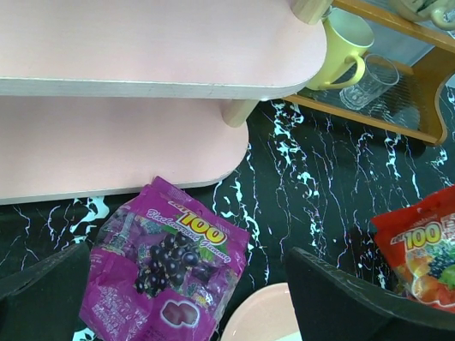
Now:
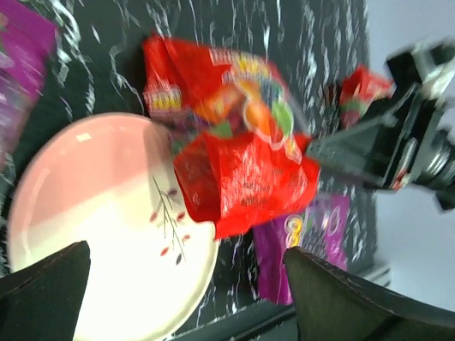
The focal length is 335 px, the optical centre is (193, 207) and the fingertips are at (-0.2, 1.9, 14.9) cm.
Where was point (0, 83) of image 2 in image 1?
[224, 271]
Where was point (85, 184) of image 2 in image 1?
[266, 331]
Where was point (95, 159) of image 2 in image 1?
[271, 315]
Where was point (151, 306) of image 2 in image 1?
out of view
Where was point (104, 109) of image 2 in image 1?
[275, 279]
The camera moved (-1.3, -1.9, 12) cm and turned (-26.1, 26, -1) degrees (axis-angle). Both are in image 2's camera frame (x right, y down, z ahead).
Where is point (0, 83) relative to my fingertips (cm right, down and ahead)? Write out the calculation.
Same point in image 1: (224, 271)
Lens distortion: small
With the camera's turn undone = (224, 271) rotated by (26.1, -26, 1) degrees = (63, 111)
Shift in x = 63 - 0 = 63 px
Pixels from centre = 63 - 193 = -130 px
Depth = (focal length * move right - pixels from centre * move ahead) / shift = (335 * (-1.3) - (-130) * 12) / 63 = (-435.5 - (-1560)) / 63 = 1124.5 / 63 = 17.8 cm
Right of the camera: about -10.4 cm
Down from the camera: about -6.7 cm
From the fingertips = (right, down, depth) - fingertips = (-10.4, -6.7, 17.8) - (-0.2, 1.9, 14.9) = (-10.2, -8.6, 2.9) cm
Between the fingers? no
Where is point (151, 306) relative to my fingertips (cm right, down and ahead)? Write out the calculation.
Same point in image 1: out of view, so can't triangulate
Depth by eye: about 31.0 cm
Right of the camera = (x - centre x) * depth / focal length = (151 - 193) * 31.0 / 335 = -3.9 cm
Down from the camera = (y - centre y) * depth / focal length = (306 - 207) * 31.0 / 335 = 9.2 cm
From the fingertips = (right, down, depth) - fingertips = (-3.9, 9.2, 31.0) - (-0.2, 1.9, 14.9) = (-3.7, 7.3, 16.1) cm
Between the fingers? no
